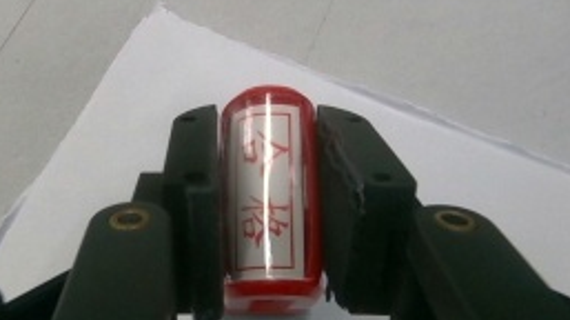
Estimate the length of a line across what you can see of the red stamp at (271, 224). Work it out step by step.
Real span ≈ 5.1 cm
Opposite edges: (269, 87), (273, 314)
Span in pixels = √((273 − 269)² + (314 − 87)²) = 227 px
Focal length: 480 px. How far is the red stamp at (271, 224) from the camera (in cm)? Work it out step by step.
Distance = focal length × real span ÷ span in pixels = 480 × 5.1 ÷ 227 = 10.8 cm
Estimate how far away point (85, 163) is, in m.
0.139
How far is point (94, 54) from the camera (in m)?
0.152
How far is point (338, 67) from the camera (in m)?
0.151
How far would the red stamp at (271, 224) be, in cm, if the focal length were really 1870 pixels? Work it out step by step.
Distance = focal length × real span ÷ span in pixels = 1870 × 5.1 ÷ 227 = 42.0 cm
